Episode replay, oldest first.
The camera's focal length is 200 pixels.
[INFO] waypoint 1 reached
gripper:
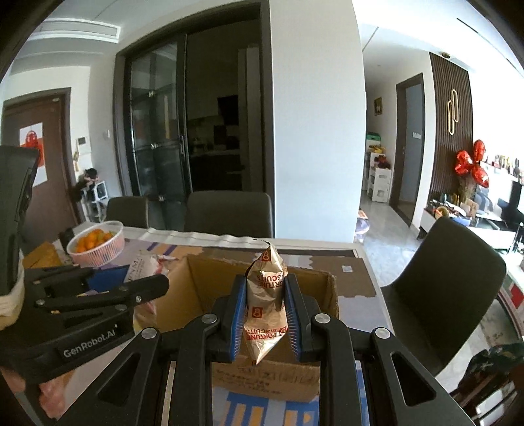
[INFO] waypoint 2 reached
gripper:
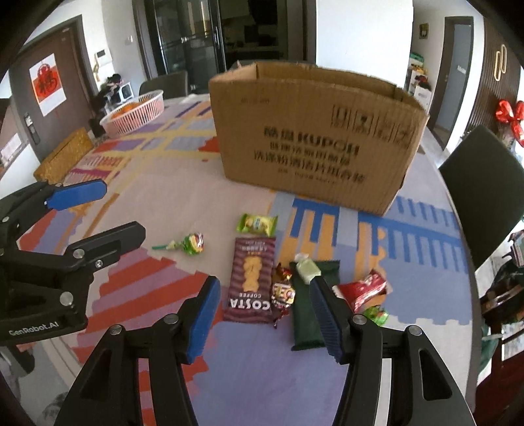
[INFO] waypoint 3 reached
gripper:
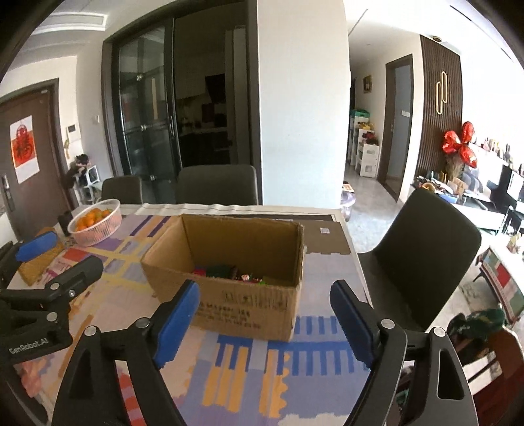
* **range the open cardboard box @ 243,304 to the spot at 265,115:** 4.1 feet
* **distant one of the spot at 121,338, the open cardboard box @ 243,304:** the open cardboard box @ 243,304
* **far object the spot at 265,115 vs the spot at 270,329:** the spot at 265,115
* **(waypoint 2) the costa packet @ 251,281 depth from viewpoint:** 0.6 feet
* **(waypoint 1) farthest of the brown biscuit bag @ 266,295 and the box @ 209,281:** the box
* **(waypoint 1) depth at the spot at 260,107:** 4.1 feet
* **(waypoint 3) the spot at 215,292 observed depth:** 0.8 feet
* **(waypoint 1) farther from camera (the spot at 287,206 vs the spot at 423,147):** the spot at 423,147
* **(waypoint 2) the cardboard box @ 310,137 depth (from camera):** 0.6 feet
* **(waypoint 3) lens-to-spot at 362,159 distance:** 10.0 feet
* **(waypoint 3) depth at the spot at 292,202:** 4.9 feet
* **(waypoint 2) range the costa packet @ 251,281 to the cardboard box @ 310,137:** 0.5 feet
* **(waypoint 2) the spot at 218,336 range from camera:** 0.5 feet
